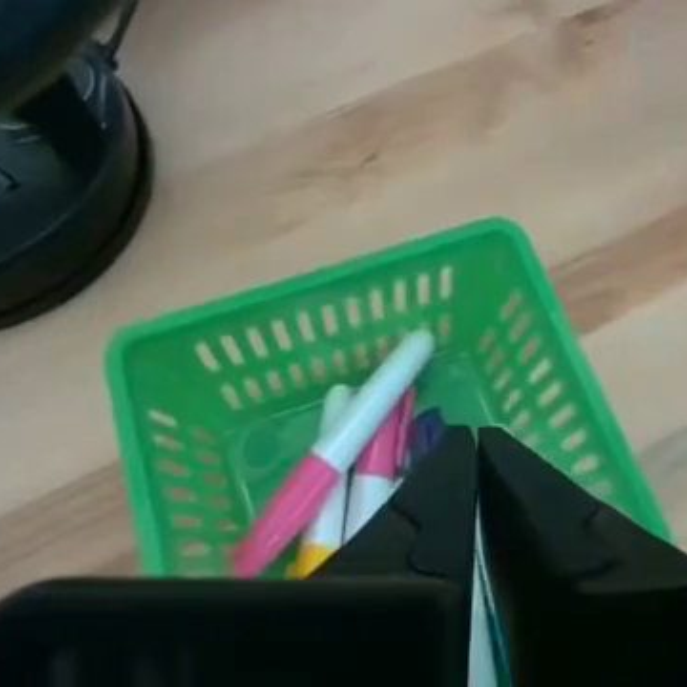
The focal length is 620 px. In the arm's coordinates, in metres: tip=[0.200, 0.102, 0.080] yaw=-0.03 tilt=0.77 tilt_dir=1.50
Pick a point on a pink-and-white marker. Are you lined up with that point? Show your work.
Pink-and-white marker: pixel (334, 460)
Spot straight below the gripper: (444, 532)
Gap right in the picture ~ -0.034 m
Gap up in the picture ~ 0.017 m
Picture right, in the arm's axes = (cos(yaw), sin(yaw)) = (cos(-0.03), sin(-0.03)) = (1.000, -0.030)
Picture up, in the arm's axes = (-sin(yaw), cos(yaw)) = (0.030, 1.000)
Move = gap right * picture right + gap up * picture up = -0.034 * (1.000, -0.030) + 0.017 * (0.030, 1.000) = (-0.033, 0.018) m
Goal = tip + move = (0.200, 0.102) + (-0.033, 0.018) = (0.167, 0.120) m
Distance to move = sqrt((-0.033)**2 + 0.018**2) = 0.038 m
Lined up (within 0.02 m)? 0.038 >= 0.02, so no
